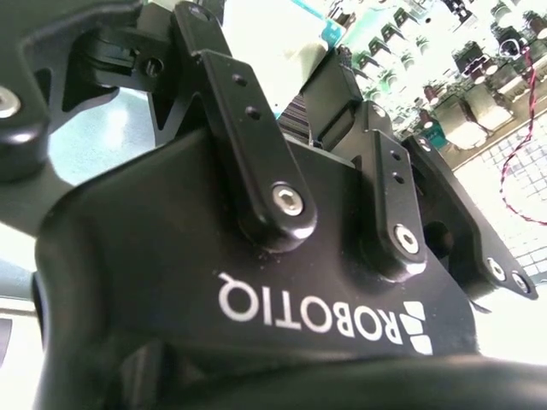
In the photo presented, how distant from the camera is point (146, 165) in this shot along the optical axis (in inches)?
2.80

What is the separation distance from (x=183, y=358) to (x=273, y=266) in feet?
0.082

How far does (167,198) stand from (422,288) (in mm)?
69

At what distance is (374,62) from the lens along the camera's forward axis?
0.206 m

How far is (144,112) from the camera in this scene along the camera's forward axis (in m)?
0.214

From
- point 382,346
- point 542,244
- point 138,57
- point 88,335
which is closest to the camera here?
point 88,335

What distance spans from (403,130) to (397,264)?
0.679ft

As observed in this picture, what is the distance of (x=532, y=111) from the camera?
188mm

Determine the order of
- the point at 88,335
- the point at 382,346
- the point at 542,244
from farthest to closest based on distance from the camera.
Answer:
the point at 542,244 → the point at 382,346 → the point at 88,335

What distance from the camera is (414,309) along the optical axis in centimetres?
8.3

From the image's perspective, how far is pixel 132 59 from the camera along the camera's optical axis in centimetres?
11.3

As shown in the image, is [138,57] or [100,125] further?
[100,125]

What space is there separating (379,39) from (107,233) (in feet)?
0.648

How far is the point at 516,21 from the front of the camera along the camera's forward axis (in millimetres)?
190

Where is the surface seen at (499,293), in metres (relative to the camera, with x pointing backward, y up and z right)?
(-0.100, -0.027, 0.069)

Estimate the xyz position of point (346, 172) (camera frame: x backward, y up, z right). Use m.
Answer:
(-0.105, 0.010, 0.023)

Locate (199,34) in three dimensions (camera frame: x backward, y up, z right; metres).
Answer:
(-0.108, 0.054, -0.023)

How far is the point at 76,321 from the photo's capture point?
52mm

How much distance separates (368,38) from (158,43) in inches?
5.36

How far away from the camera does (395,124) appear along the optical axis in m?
0.255

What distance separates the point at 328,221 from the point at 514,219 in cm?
17.3

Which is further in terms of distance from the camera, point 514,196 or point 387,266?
point 514,196

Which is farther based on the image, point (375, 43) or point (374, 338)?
point (375, 43)
